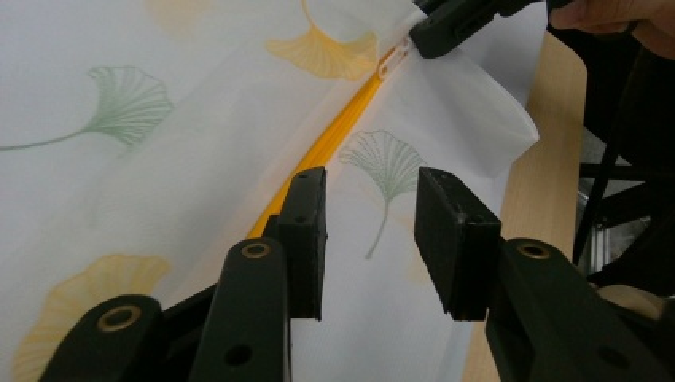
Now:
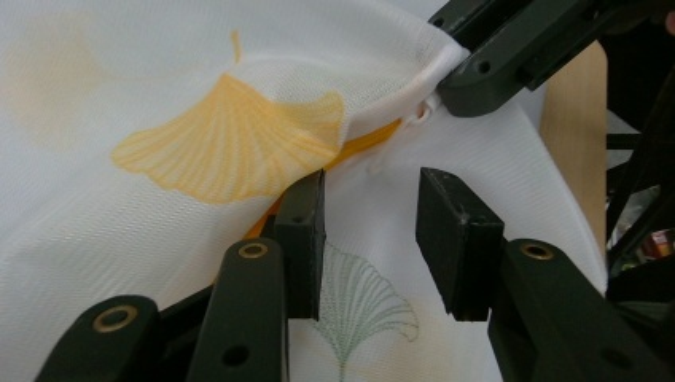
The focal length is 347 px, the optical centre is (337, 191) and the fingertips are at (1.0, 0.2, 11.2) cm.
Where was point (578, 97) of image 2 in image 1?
[561, 97]
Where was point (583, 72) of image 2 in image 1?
[567, 77]
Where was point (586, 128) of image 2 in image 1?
[566, 119]
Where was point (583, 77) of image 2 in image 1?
[566, 81]
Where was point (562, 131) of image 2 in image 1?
[546, 118]
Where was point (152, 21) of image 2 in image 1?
out of view
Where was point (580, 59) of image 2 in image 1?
[563, 64]
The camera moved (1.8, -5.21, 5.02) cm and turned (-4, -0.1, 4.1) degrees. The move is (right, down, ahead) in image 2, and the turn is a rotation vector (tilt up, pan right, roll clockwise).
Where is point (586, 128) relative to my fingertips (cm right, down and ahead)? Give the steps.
In image 1: (566, 119)
Lens distortion: small
With the camera's turn undone = (566, 119) rotated by (4, 0.1, -4.1) degrees = (564, 77)
Parallax in y = 77 - 128 = -51 px
Pixels from centre = 77 - 191 = -114 px
Depth = (focal length * move down - pixels from centre * move ahead) / parallax = (347 * (-5.21) - (-114) * 5.02) / (-51) = (-1807.87 - (-572.28)) / (-51) = -1235.59 / (-51) = 24.2 cm
Right of the camera: about 17.5 cm
Down from the camera: about -4.5 cm
From the fingertips = (right, down, depth) - fingertips = (17.5, -4.5, 24.2) - (1.0, 0.2, 11.2) = (16.5, -4.7, 13.0) cm
Between the fingers? no
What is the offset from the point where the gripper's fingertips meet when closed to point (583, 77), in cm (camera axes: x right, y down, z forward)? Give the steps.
In image 1: (566, 81)
Lens distortion: small
With the camera's turn undone = (566, 81) rotated by (4, 0.1, -4.1) degrees = (563, 37)
Parallax in y = 37 - 77 = -40 px
Pixels from centre = 37 - 191 = -154 px
Depth = (focal length * move down - pixels from centre * move ahead) / parallax = (347 * (-5.21) - (-154) * 5.02) / (-40) = (-1807.87 - (-773.08)) / (-40) = -1034.79 / (-40) = 25.9 cm
Right of the camera: about 18.5 cm
Down from the camera: about -8.7 cm
From the fingertips = (right, down, depth) - fingertips = (18.5, -8.7, 25.9) - (1.0, 0.2, 11.2) = (17.5, -8.9, 14.7) cm
Between the fingers? no
